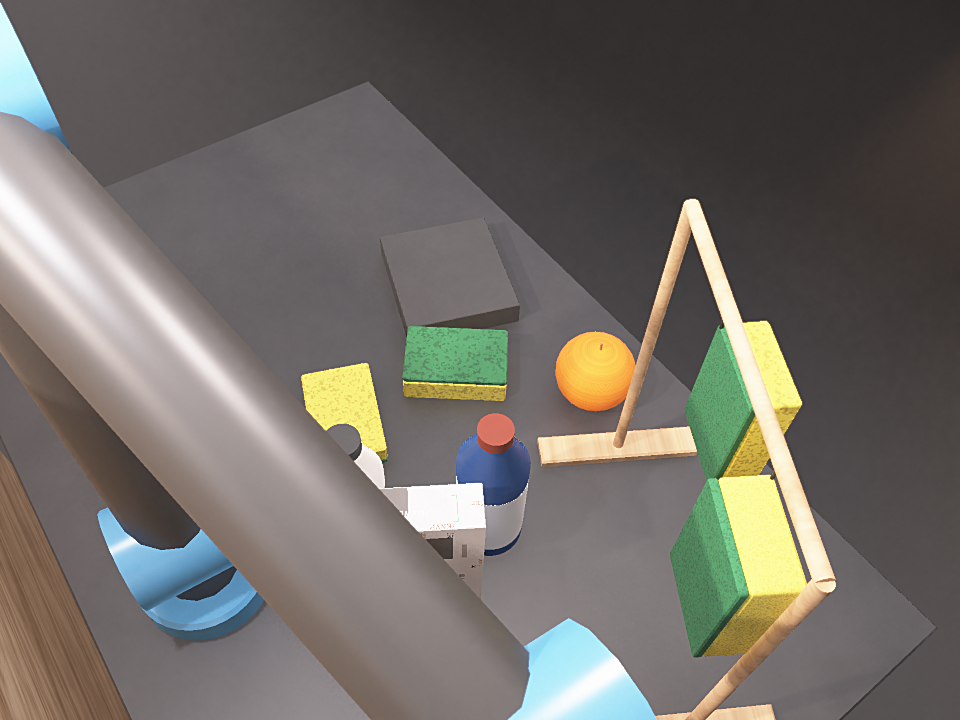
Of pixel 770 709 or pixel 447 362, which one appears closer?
pixel 770 709

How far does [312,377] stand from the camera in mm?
875

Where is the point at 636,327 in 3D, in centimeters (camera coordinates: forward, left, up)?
(193.9, -36.0, 7.5)

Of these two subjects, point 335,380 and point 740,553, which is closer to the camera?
point 740,553

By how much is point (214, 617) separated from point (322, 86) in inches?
79.12

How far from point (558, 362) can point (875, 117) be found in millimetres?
1999

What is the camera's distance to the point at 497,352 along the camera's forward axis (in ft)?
2.919

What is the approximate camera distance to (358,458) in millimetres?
667

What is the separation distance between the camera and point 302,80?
2.453 m

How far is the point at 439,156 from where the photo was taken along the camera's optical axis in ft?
3.689

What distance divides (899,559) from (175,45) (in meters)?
2.366

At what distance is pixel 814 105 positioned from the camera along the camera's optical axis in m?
2.442

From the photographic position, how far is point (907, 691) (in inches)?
57.96

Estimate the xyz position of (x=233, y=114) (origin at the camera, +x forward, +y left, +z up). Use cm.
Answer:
(235.4, 68.9, 68.7)

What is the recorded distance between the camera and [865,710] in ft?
4.762

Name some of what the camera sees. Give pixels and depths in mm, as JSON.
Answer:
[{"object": "bottle", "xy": [498, 479], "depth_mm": 687}, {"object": "box", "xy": [449, 277], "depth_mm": 957}]

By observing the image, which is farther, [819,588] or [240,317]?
[240,317]

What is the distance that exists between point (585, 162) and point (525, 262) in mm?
1343
